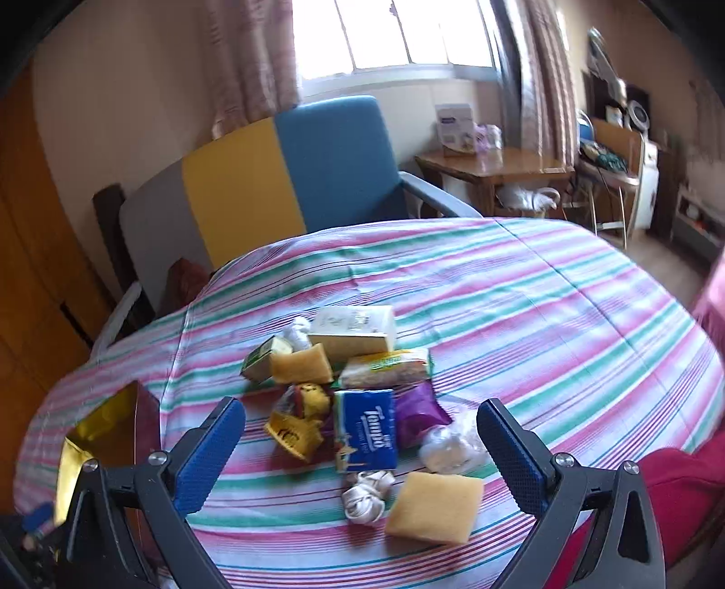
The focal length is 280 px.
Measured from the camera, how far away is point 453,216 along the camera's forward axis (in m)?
0.634

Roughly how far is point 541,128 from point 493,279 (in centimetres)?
125.3

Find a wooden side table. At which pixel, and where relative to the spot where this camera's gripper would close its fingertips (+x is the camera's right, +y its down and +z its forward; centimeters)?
[493, 167], offset (47.6, -57.4, 68.5)

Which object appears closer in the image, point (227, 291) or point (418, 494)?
point (418, 494)

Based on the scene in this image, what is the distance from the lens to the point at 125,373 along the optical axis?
0.428m

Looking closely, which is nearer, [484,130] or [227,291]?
[227,291]

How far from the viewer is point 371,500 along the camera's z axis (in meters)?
0.194

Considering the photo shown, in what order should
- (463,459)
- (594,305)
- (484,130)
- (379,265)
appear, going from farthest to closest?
1. (484,130)
2. (379,265)
3. (594,305)
4. (463,459)

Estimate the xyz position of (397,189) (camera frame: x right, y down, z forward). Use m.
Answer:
(0.132, -0.457, 0.918)

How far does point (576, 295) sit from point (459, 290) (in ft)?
0.644

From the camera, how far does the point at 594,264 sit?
0.375m

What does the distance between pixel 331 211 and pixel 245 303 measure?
566 mm

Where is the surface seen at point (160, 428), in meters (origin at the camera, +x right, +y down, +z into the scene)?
(-0.301, 0.167, 0.314)

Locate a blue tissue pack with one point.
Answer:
(364, 428)

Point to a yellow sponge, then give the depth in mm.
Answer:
(434,507), 169 mm

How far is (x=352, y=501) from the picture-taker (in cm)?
19.4

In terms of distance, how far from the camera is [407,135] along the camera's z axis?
1081mm

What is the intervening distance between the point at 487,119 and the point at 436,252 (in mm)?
1204

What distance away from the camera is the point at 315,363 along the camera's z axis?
280 millimetres

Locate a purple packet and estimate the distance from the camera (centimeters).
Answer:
(417,410), 24.1 centimeters

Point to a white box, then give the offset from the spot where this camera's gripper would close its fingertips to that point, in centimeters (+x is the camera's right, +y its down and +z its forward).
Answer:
(357, 333), offset (-0.4, -1.8, 18.7)

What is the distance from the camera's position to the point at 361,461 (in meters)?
0.220
